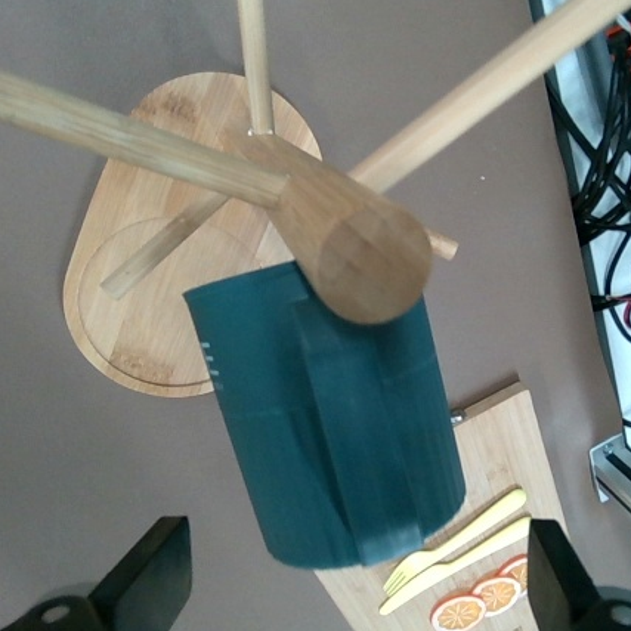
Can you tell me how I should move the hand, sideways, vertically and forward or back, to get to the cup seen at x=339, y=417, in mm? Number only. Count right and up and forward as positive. -2, 46, -29
